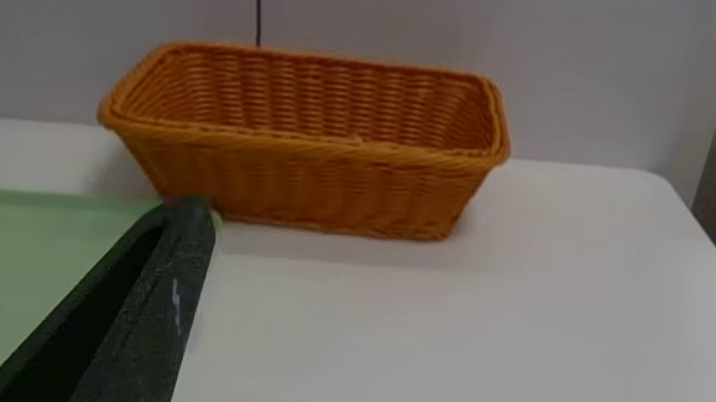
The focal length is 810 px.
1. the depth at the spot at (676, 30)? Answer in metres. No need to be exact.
About 0.72 metres.
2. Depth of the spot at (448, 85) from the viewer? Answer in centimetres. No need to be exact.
72 centimetres from the camera.
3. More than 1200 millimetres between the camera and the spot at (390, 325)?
no
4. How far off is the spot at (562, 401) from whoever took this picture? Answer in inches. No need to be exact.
Looks like 18 inches.
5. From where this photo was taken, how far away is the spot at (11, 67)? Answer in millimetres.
Close to 753 millimetres.
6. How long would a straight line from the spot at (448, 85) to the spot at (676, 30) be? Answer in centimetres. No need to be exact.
I'd say 22 centimetres.
